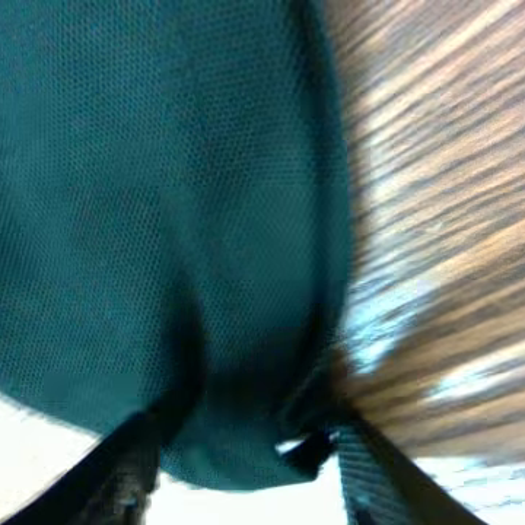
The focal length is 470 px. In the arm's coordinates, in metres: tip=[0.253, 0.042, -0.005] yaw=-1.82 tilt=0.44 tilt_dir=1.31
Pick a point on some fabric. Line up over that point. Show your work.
Fabric: pixel (67, 174)
Going straight down, the gripper lands at: (255, 423)
Gap right in the image ≈ -0.038 m
Gap up in the image ≈ 0.049 m
Image right, in the arm's axes = (cos(yaw), sin(yaw)) = (cos(-1.82), sin(-1.82)) = (-0.247, -0.969)
Image up, in the arm's axes = (-sin(yaw), cos(yaw)) = (0.969, -0.247)
Move = gap right · image right + gap up · image up = -0.038 · (-0.247, -0.969) + 0.049 · (0.969, -0.247) = (0.057, 0.025) m
Goal = tip + move = (0.253, 0.042) + (0.057, 0.025) = (0.310, 0.067) m
Distance to move = √(0.057² + 0.025²) = 0.062 m
Already lined up (within 0.02 m)? 0.062 ≥ 0.02, so no
